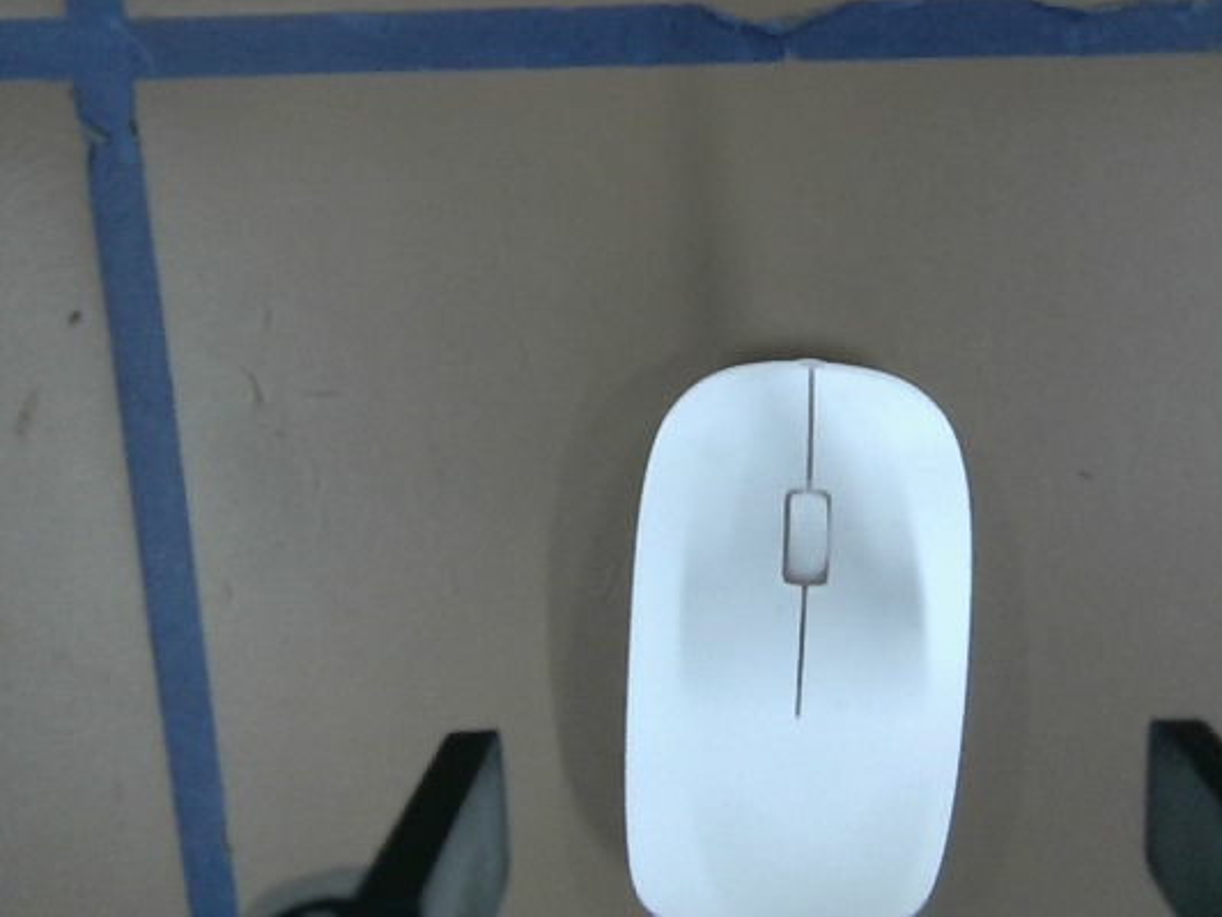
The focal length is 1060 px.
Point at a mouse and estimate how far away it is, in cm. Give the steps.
Location: (798, 623)
Endpoints: (631, 633), (968, 646)
Apparent span = √((968 − 631)² + (646 − 633)²) = 337 px
Actual span ≈ 5.8 cm
Distance from the camera = focal length × actual span ÷ apparent span = 1060 × 5.8 ÷ 337 = 18.2 cm
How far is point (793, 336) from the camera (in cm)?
19.0
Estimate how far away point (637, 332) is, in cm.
19.0
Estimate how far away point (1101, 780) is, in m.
0.209
